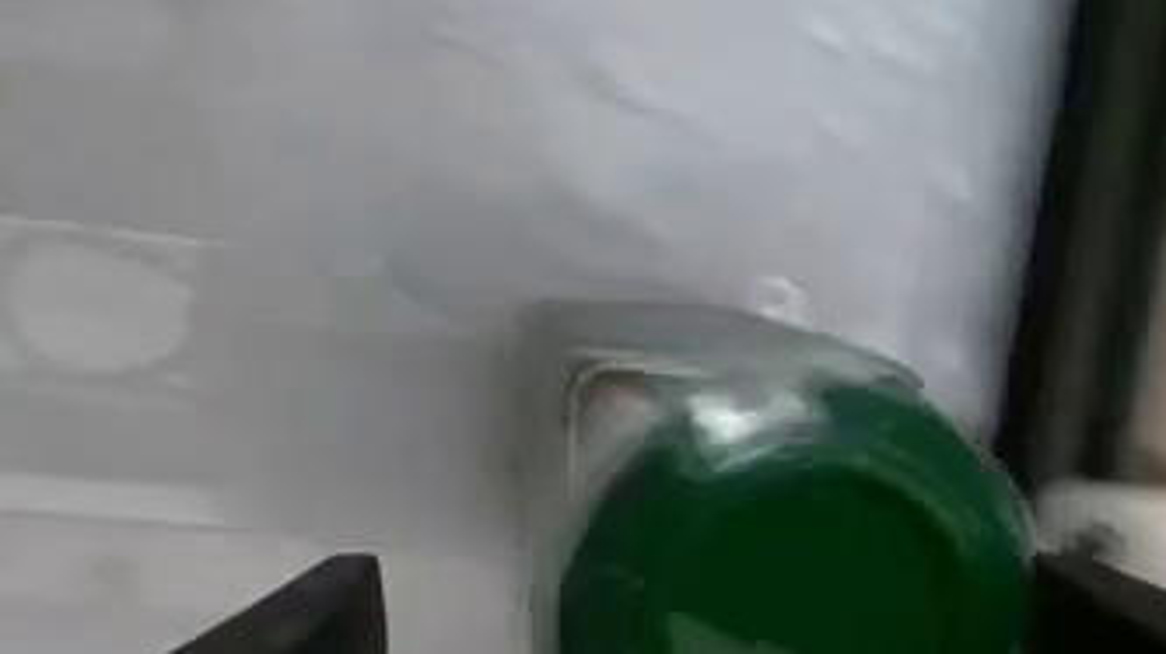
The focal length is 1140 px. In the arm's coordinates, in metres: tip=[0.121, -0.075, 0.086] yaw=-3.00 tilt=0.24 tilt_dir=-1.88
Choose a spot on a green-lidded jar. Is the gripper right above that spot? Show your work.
Green-lidded jar: pixel (796, 631)
Going straight down, the gripper lands at: (720, 603)
Error right in the image ≈ 0.005 m
Error up in the image ≈ 0.000 m
Image right, in the arm's axes = (cos(yaw), sin(yaw)) = (cos(-3.00), sin(-3.00)) = (-0.990, -0.141)
Image up, in the arm's axes = (-sin(yaw), cos(yaw)) = (0.141, -0.990)
Move = error right × image right + error up × image up = 0.005 × (-0.990, -0.141) + 0.000 × (0.141, -0.990) = (-0.005, -0.001) m
Target = tip + move = (0.121, -0.075) + (-0.005, -0.001) = (0.116, -0.076) m
Distance to move = √((-0.005)² + (-0.001)²) = 0.005 m
Lined up (within 0.02 m)? 0.005 < 0.02, so yes
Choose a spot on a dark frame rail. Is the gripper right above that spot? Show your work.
Dark frame rail: pixel (1150, 124)
Going straight down, the gripper lands at: (720, 603)
Error right in the image ≈ 0.094 m
Error up in the image ≈ 0.055 m
Image right, in the arm's axes = (cos(yaw), sin(yaw)) = (cos(-3.00), sin(-3.00)) = (-0.990, -0.141)
Image up, in the arm's axes = (-sin(yaw), cos(yaw)) = (0.141, -0.990)
Move = error right × image right + error up × image up = 0.094 × (-0.990, -0.141) + 0.055 × (0.141, -0.990) = (-0.085, -0.068) m
Target = tip + move = (0.121, -0.075) + (-0.085, -0.068) = (0.036, -0.143) m
Distance to move = √((-0.085)² + (-0.068)²) = 0.109 m
Lined up (within 0.02 m)? 0.109 ≥ 0.02, so no
